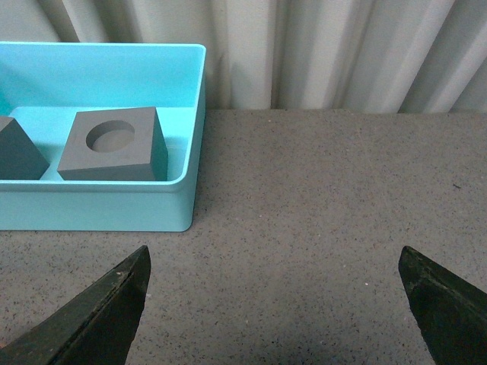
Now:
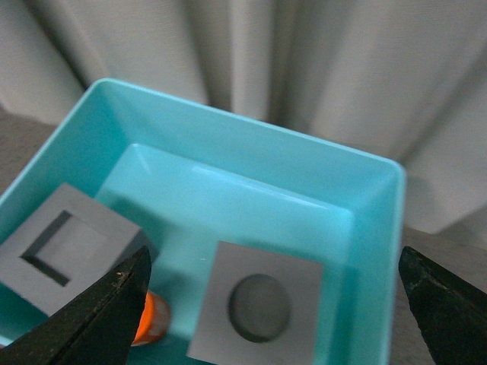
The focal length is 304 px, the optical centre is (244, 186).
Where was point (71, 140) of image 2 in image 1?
out of view
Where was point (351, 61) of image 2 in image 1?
out of view
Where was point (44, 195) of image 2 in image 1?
out of view
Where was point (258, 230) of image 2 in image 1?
hidden
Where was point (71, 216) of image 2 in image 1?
out of view
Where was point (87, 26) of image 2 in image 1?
out of view
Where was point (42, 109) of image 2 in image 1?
out of view
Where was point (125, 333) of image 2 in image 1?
on the gripper
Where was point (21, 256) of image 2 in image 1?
out of view
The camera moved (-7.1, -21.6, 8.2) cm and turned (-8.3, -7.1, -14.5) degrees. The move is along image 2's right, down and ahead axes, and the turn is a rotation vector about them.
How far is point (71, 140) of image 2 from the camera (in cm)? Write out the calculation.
Match in image 1: out of view, so can't triangulate
Estimated depth ~ 30.1 cm
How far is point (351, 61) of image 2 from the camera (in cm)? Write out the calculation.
Match in image 1: out of view, so can't triangulate
Estimated depth ~ 22.3 cm
